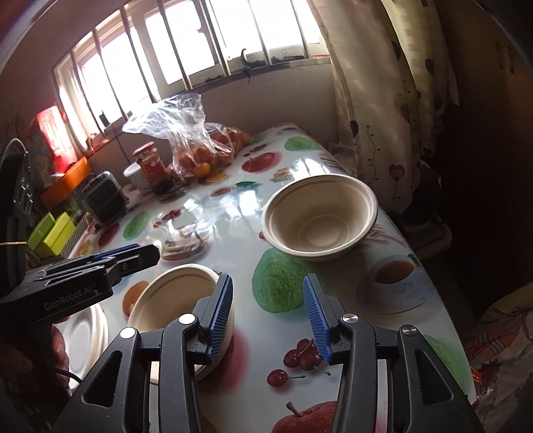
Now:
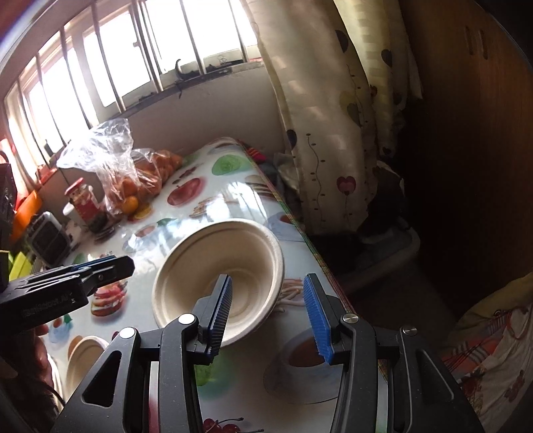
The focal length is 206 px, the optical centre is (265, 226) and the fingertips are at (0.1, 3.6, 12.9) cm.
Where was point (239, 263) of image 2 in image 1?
[330, 210]
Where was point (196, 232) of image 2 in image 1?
[296, 182]
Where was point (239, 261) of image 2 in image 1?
[330, 208]
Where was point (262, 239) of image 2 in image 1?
[358, 190]
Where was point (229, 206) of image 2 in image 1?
[309, 173]
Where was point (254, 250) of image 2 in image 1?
[347, 200]
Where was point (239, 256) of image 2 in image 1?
[331, 204]
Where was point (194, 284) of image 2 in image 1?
[290, 224]
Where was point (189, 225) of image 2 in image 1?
[272, 186]
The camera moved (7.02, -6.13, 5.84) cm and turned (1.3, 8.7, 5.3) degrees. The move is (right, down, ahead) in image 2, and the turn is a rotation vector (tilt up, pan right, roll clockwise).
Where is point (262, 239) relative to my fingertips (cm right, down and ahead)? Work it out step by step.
Same point in image 1: (358, 190)
Lens distortion: too large to triangulate
Estimated depth: about 18.4 cm
Right of the camera = (x - centre x) * depth / focal length = (262 - 265) * 18.4 / 206 = -0.3 cm
Down from the camera = (y - centre y) * depth / focal length = (239 - 226) * 18.4 / 206 = 1.2 cm
From the fingertips = (right, down, depth) - fingertips = (-0.3, 1.2, 18.4) - (0.1, 3.6, 12.9) = (-0.4, -2.4, 5.5) cm
Between the fingers? no
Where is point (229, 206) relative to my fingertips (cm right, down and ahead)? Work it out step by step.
Same point in image 1: (309, 173)
Lens distortion: too large to triangulate
Estimated depth: about 30.9 cm
Right of the camera: about -5.6 cm
Down from the camera: about -3.1 cm
From the fingertips = (right, down, depth) - fingertips = (-5.6, -3.1, 30.9) - (0.1, 3.6, 12.9) = (-5.7, -6.7, 18.0) cm
Between the fingers? no
